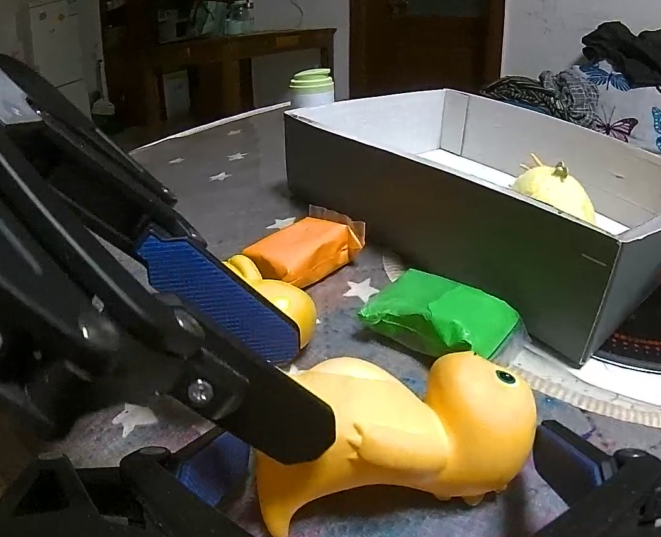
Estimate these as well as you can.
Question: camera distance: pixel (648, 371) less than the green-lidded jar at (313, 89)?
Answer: yes

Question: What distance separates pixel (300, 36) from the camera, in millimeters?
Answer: 2076 mm

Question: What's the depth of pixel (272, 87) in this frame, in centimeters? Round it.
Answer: 265 cm

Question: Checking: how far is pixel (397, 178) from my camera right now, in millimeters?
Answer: 256 mm

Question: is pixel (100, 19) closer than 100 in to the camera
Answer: no

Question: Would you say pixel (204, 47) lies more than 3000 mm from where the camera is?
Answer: no

